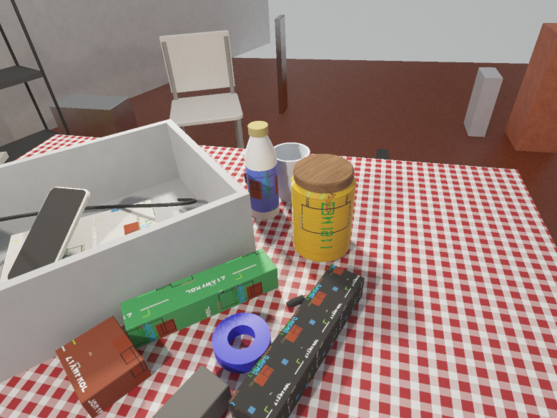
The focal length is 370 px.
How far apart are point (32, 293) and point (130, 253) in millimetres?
101

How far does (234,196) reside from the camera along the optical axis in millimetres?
472

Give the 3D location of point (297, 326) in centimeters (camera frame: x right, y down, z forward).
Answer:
(2.1, 13.0, 40.9)

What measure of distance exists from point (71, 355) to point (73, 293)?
66 mm

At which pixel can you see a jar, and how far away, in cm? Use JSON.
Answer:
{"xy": [322, 206], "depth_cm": 47.0}

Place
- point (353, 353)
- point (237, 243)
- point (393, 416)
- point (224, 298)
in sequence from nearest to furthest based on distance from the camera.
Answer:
point (393, 416) < point (353, 353) < point (224, 298) < point (237, 243)

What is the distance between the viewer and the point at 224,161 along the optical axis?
78.9 centimetres

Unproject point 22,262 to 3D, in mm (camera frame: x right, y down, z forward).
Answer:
(-338, 70, 485)

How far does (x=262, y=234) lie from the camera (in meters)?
0.594

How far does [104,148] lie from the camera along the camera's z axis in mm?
630

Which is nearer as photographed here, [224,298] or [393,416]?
[393,416]

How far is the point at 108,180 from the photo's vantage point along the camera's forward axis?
661 millimetres

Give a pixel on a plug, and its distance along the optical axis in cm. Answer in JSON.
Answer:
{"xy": [295, 301], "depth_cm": 47.2}

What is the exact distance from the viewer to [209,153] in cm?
82.1

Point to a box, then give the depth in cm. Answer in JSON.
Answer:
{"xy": [102, 366], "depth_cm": 38.6}

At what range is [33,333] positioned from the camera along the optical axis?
403 mm

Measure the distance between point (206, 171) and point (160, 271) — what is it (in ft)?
0.576

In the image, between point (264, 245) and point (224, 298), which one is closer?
point (224, 298)

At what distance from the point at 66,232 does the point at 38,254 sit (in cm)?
4.5

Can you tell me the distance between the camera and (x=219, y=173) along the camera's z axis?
0.518 meters
